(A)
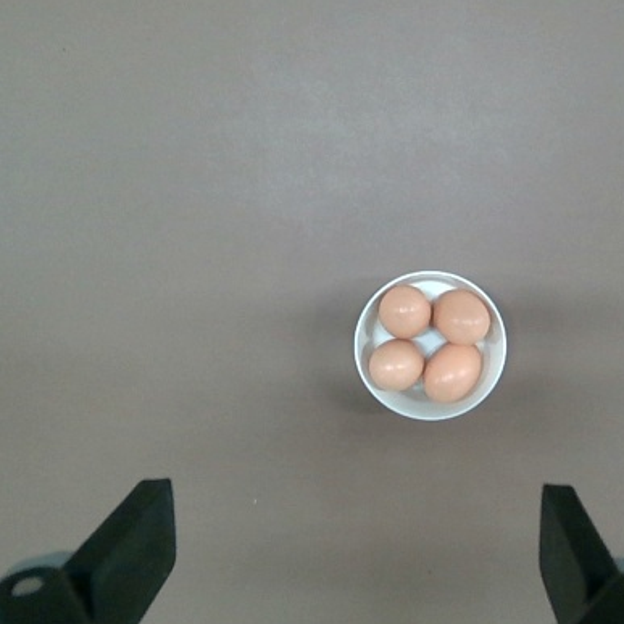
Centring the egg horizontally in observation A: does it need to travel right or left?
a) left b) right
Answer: a
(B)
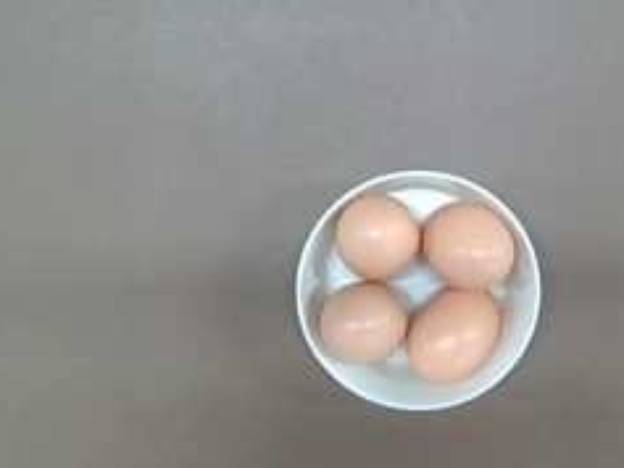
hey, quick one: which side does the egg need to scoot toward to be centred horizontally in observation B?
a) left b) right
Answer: a
